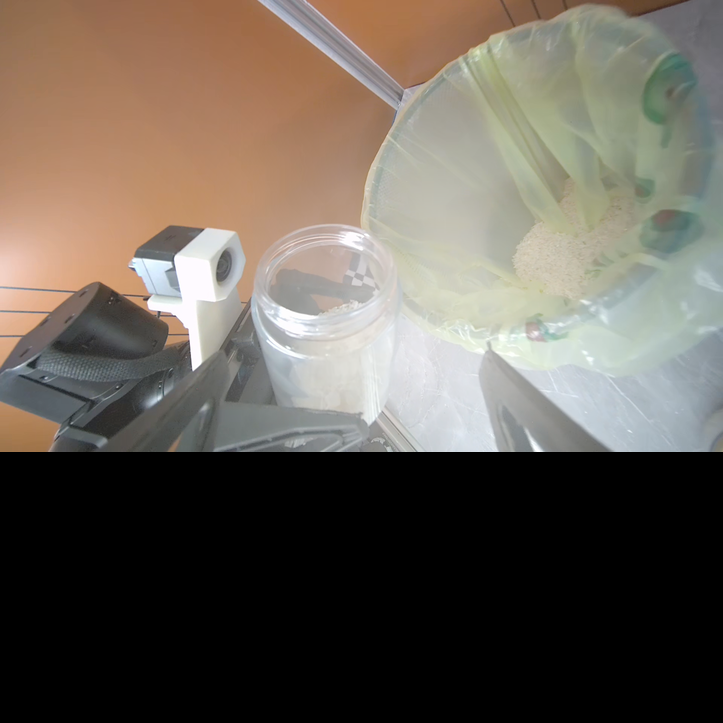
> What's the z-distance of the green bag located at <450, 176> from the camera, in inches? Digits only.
12.5
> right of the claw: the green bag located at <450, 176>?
Yes.
